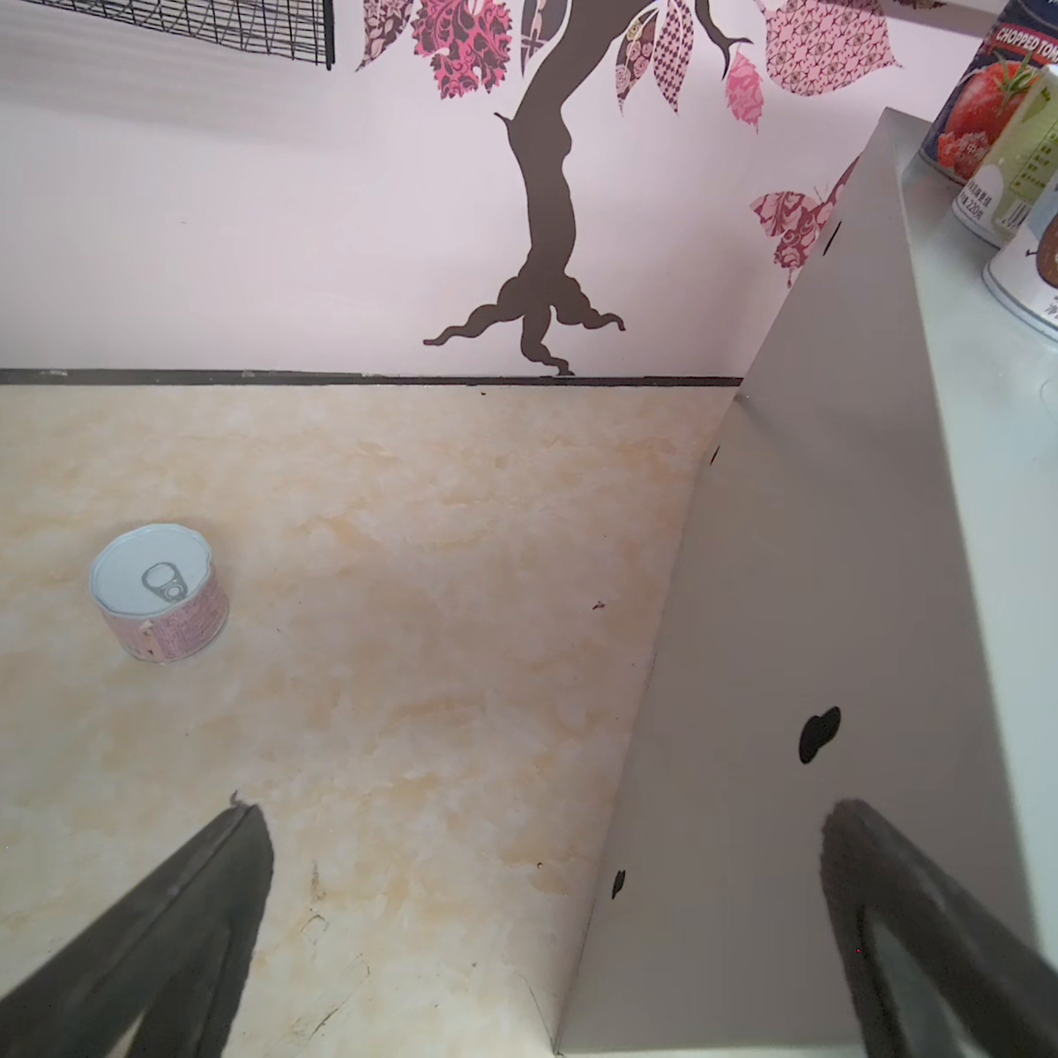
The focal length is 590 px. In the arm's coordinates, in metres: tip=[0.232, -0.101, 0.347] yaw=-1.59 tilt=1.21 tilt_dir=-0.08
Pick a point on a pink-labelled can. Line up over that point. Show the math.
Pink-labelled can: at (157, 589)
Where the gripper would land: (437, 1020)
Gap right in the image ≈ -0.216 m
Gap up in the image ≈ 0.211 m
Image right, in the arm's axes = (cos(yaw), sin(yaw)) = (cos(-1.59), sin(-1.59)) = (-0.019, -1.000)
Image up, in the arm's axes = (-sin(yaw), cos(yaw)) = (1.000, -0.019)
Move = gap right * image right + gap up * image up = -0.216 * (-0.019, -1.000) + 0.211 * (1.000, -0.019) = (0.215, 0.212) m
New position = tip + move = (0.232, -0.101) + (0.215, 0.212) = (0.447, 0.111) m
Length of the move = sqrt(0.215^2 + 0.212^2) = 0.302 m
Lined up already (within 0.02 m)? 0.302 >= 0.02, so no
